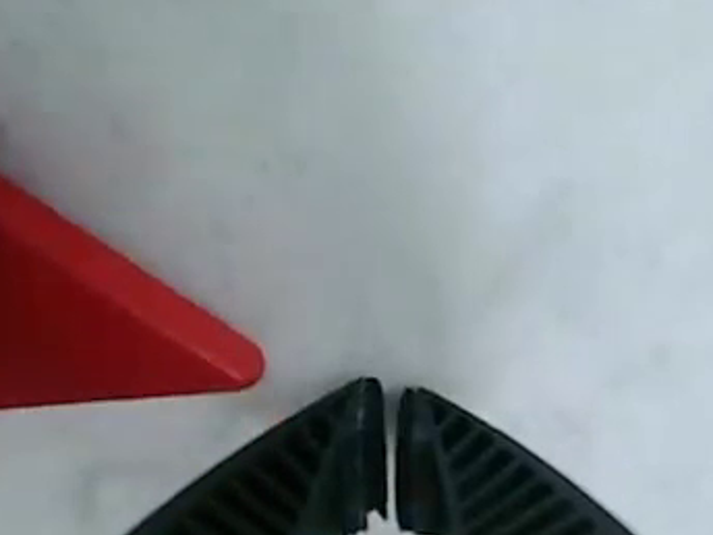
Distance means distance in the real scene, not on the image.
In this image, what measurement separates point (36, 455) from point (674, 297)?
86 millimetres

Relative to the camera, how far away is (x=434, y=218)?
106 mm

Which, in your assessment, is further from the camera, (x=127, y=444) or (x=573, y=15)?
(x=127, y=444)

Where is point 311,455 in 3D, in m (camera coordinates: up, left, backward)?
(-0.022, 0.005, -0.108)

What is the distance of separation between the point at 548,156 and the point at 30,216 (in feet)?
0.189

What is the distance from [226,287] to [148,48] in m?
0.029

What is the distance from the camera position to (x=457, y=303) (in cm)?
11.0

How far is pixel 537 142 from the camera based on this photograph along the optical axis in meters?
0.100

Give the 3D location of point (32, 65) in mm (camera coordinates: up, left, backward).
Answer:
(22, 35, -105)

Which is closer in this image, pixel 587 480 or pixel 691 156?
pixel 691 156

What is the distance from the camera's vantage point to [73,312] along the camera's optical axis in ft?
0.352

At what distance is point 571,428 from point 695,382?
1.6 centimetres

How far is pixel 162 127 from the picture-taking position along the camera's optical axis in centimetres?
10.6

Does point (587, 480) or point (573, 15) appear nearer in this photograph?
point (573, 15)

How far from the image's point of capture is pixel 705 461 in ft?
0.379

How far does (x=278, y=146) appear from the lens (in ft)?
0.344

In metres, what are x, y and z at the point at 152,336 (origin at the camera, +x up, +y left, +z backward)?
(-0.008, 0.023, -0.108)

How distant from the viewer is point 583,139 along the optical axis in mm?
100

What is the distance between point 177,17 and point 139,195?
0.070 feet

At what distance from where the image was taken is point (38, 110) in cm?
10.7
